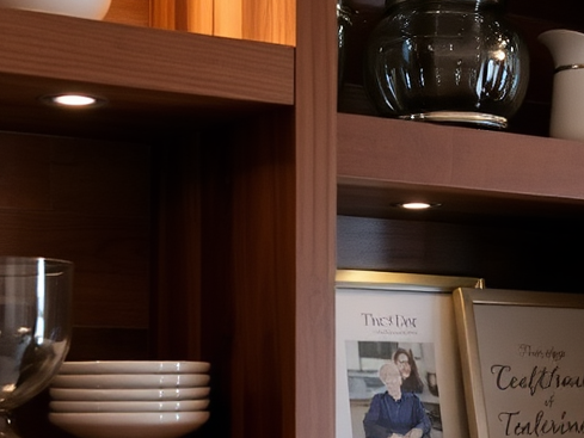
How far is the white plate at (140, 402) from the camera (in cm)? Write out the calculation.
Edges: (50, 400), (209, 399)
True span ≈ 13.3 cm
Span in pixels = √((209 − 50)² + (400 − 399)²) = 159 px
Focal length ≈ 1460 px
Depth = focal length × true span / span in pixels = 1460 × 13.3 / 159 = 122.1 cm
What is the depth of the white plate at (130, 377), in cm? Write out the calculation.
Edges: (56, 375), (210, 373)
True span ≈ 12.9 cm
Span in pixels = √((210 − 56)² + (375 − 373)²) = 154 px
Depth = focal length × true span / span in pixels = 1460 × 12.9 / 154 = 122.3 cm
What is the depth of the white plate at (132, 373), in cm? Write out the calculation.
Edges: (57, 373), (209, 373)
True span ≈ 12.7 cm
Span in pixels = 209 − 57 = 152 px
Depth = focal length × true span / span in pixels = 1460 × 12.7 / 152 = 122.0 cm
